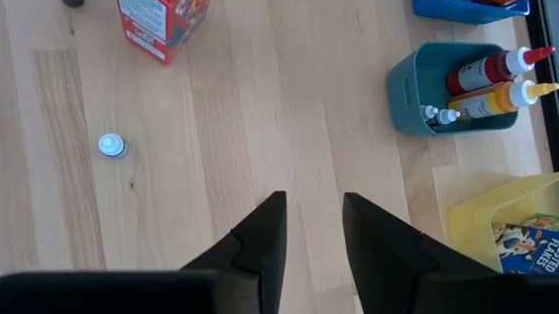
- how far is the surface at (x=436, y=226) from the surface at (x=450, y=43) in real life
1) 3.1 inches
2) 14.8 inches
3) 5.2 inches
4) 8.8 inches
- 4
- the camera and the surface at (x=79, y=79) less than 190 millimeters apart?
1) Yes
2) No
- 2
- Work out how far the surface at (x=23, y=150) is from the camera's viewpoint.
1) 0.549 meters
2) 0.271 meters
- 2
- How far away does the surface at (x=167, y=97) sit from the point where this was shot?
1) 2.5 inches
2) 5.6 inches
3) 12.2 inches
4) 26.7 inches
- 3
